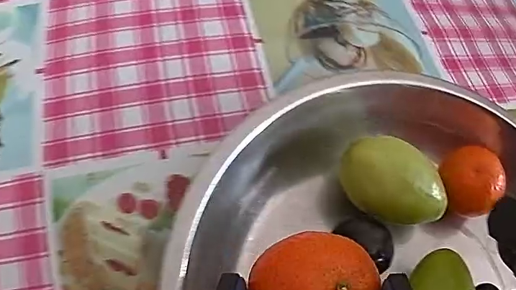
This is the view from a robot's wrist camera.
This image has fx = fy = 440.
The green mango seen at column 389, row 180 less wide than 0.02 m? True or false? false
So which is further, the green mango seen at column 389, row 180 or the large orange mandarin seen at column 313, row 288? the green mango
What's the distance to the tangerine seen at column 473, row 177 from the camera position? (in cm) 20.9 cm
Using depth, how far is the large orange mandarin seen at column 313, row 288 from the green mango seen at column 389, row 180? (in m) 0.096 m
